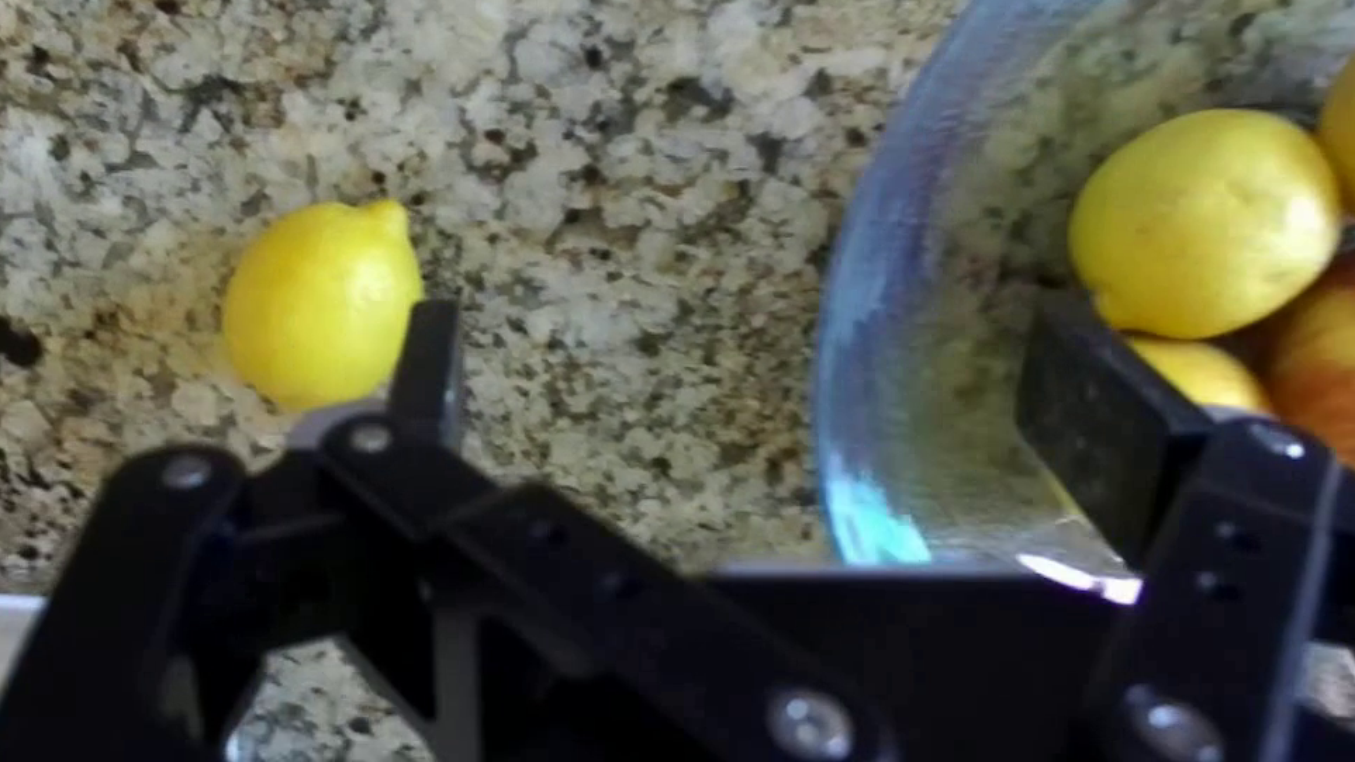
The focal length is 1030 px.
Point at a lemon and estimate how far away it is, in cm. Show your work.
Position in the image: (327, 281)
Endpoints: (222, 326), (422, 282)
Span in pixels = sqrt((422 - 222)^2 + (326 - 282)^2) = 205 px
Actual span ≈ 6.0 cm
Depth = focal length * actual span / span in pixels = 1030 * 6.0 / 205 = 30.1 cm
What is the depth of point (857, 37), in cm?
31.6
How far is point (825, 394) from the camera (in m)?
0.242
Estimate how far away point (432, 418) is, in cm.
12.5
